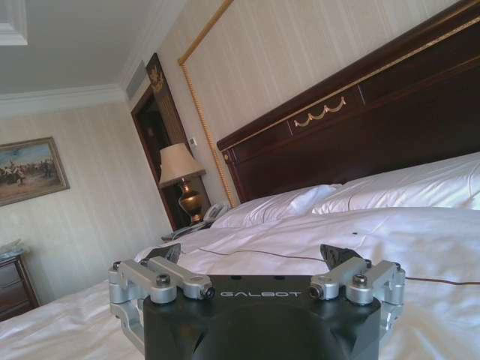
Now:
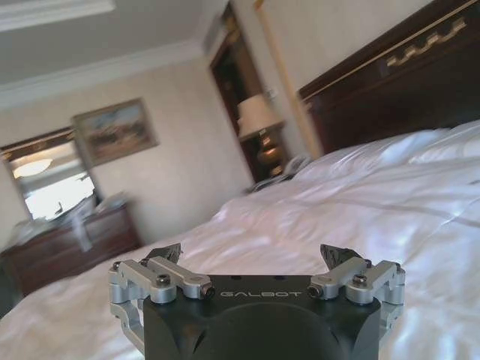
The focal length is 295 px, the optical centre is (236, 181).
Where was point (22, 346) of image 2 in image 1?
out of view
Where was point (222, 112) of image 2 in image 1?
[143, 157]
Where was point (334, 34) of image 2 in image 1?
[248, 96]
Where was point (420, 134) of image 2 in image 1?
[320, 188]
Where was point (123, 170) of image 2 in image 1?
[21, 216]
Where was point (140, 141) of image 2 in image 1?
[47, 183]
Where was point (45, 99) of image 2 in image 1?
out of view
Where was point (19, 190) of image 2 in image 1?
out of view
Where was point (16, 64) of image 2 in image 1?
out of view
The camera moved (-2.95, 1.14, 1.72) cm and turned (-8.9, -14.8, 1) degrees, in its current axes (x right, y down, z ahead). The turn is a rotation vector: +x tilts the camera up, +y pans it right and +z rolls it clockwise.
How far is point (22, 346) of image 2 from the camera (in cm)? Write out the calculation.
Match in image 1: out of view, so can't triangulate
Depth: about 84.6 cm
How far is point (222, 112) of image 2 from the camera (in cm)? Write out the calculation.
Match in image 1: (143, 157)
Lens distortion: small
Corrected for the turn = (143, 157) rotated by (8.9, 14.8, -1) degrees = (220, 113)
Disparity in x = 220 - 222 = -2 px, too small to triangulate
Depth: about 388.7 cm
